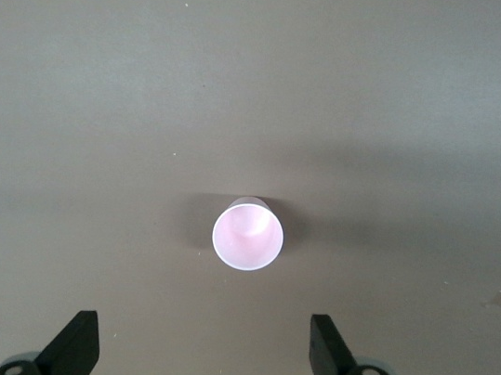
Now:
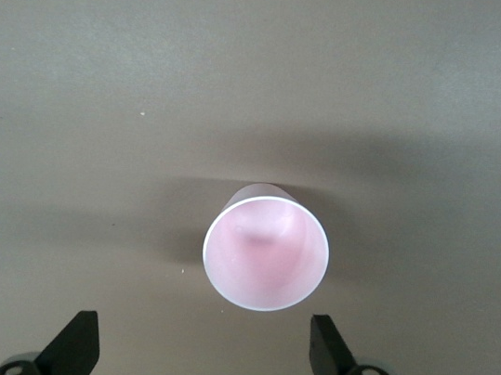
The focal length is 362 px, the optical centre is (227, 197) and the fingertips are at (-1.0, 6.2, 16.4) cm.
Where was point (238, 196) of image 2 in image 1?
[234, 203]
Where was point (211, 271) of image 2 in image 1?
[218, 247]
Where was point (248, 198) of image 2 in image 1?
[241, 204]
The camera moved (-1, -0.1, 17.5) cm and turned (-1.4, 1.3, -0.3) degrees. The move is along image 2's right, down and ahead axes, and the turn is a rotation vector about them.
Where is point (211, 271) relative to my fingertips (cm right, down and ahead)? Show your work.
In image 1: (218, 247)
Lens distortion: small
With the camera's turn undone = (218, 247) rotated by (1.4, -1.3, 0.3) degrees = (210, 238)
Parallax in y = 238 - 271 = -33 px
Pixels from centre = 238 - 197 = 41 px
Depth = (focal length * move down - pixels from centre * move ahead) / parallax = (362 * (-0.1) - 41 * 17.5) / (-33) = (-36.2 - 717.5) / (-33) = -753.7 / (-33) = 22.8 cm
Right of the camera = (x - centre x) * depth / focal length = (211 - 227) * 22.8 / 362 = -1.0 cm
Down from the camera = (y - centre y) * depth / focal length = (271 - 197) * 22.8 / 362 = 4.7 cm
Offset = (right, down, depth) - fingertips = (-1.0, 4.7, 22.8) - (-1.0, 6.2, 16.4) = (0.0, -1.5, 6.4) cm
Is that point where the fingertips would close? no
